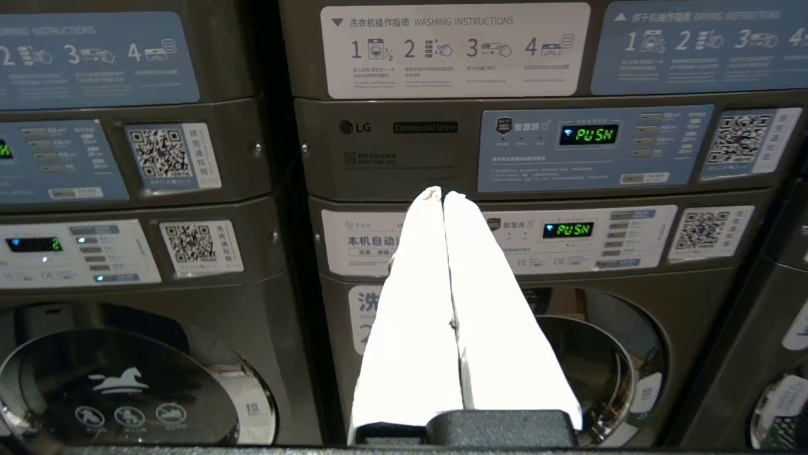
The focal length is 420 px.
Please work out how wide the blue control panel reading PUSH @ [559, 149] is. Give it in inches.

4.0 inches

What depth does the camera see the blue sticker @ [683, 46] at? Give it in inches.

17.9 inches

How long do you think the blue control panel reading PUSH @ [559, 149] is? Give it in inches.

11.1 inches

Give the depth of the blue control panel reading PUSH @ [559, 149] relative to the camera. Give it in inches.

19.9 inches

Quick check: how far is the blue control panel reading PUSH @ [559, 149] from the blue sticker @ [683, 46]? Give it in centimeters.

16.6 centimeters

